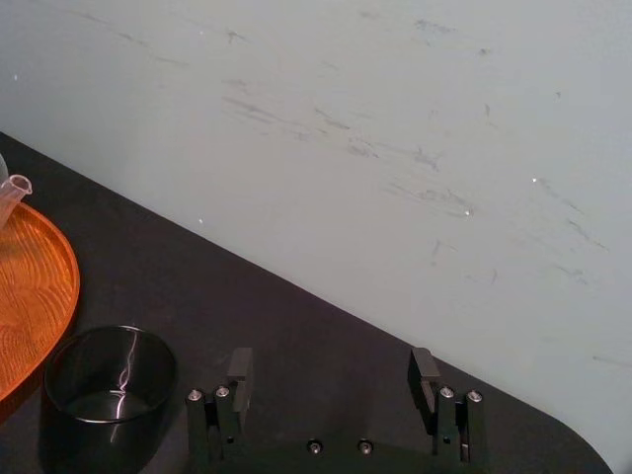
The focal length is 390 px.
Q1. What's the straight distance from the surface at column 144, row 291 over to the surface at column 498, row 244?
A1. Approximately 33.1 cm

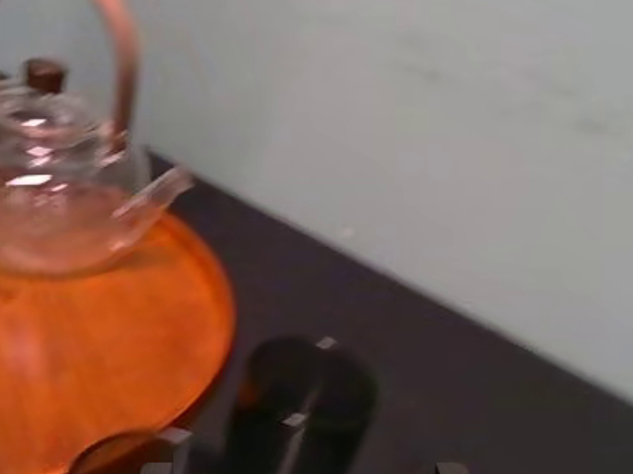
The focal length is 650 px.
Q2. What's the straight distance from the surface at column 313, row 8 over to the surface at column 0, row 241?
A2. Approximately 30.2 cm

